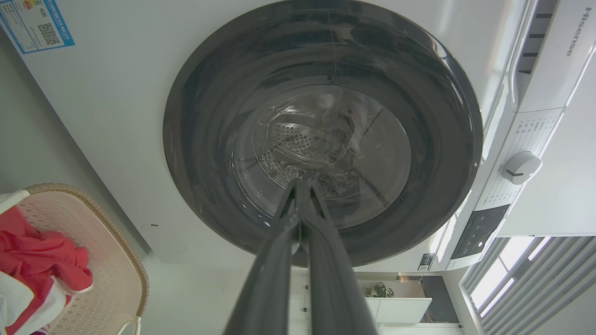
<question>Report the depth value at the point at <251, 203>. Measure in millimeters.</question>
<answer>454</answer>
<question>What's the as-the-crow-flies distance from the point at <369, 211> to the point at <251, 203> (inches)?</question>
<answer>9.2</answer>
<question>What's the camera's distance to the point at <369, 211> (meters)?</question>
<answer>0.448</answer>
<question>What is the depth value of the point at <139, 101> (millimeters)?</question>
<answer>339</answer>
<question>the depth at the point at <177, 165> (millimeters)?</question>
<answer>372</answer>
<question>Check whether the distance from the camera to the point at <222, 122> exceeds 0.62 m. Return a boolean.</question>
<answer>false</answer>
